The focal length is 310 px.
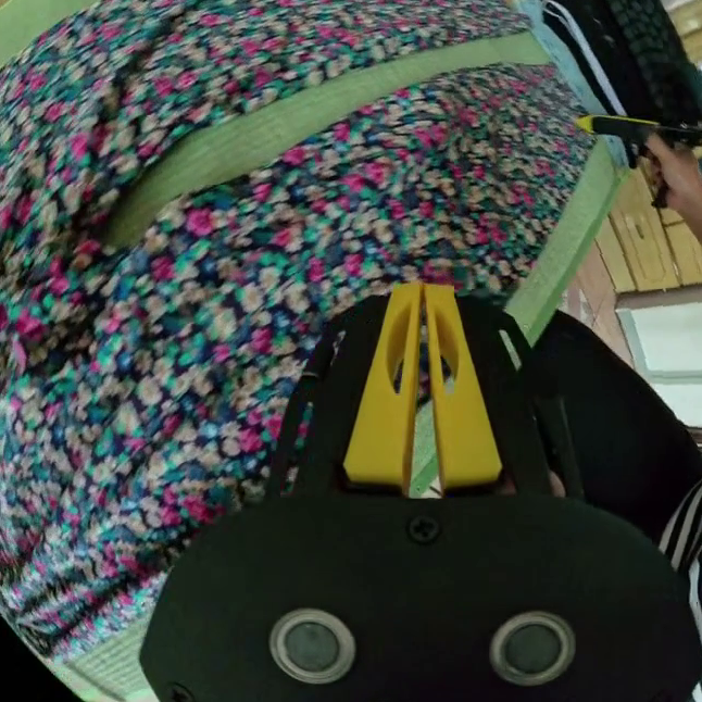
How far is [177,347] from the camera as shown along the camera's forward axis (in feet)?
0.546

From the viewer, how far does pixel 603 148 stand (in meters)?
0.320

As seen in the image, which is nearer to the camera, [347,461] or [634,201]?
[347,461]

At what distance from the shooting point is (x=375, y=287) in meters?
0.208

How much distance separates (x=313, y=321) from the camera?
0.195 metres

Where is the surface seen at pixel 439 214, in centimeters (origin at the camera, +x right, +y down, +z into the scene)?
(6.7, -10.7, 21.8)

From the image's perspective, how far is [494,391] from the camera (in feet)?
0.249

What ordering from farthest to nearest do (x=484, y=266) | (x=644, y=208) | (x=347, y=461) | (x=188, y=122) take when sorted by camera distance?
1. (x=644, y=208)
2. (x=484, y=266)
3. (x=188, y=122)
4. (x=347, y=461)

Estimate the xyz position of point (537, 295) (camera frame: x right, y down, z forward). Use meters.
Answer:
(0.176, -0.050, 0.252)

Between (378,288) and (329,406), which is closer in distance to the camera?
(329,406)

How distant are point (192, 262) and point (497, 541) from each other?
0.189 metres

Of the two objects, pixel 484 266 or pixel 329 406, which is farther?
pixel 484 266

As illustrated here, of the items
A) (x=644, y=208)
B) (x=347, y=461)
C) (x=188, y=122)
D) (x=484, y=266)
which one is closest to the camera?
(x=347, y=461)

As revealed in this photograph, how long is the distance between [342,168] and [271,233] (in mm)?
70

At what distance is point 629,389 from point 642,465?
8.8 centimetres

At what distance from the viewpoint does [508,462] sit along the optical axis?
0.205ft

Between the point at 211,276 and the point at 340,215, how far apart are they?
0.093 metres

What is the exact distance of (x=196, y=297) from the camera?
0.560ft

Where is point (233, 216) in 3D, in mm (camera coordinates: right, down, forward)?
(-75, -77, 172)

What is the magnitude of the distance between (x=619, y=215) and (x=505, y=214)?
139.2 centimetres

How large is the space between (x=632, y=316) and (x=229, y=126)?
1876 mm

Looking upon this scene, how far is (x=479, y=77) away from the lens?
0.775ft

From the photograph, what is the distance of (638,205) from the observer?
0.854 meters
